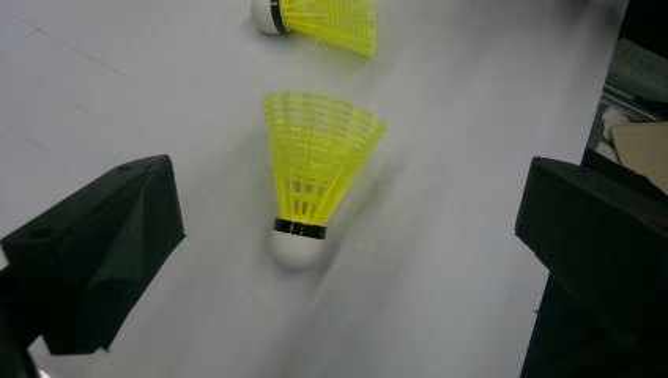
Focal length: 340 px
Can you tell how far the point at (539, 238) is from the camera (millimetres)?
84 millimetres
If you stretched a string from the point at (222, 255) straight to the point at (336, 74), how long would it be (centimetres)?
13.5 centimetres
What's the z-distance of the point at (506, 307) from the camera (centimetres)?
18.3 centimetres
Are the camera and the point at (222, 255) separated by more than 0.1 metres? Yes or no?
yes
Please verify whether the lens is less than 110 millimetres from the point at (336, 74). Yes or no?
no
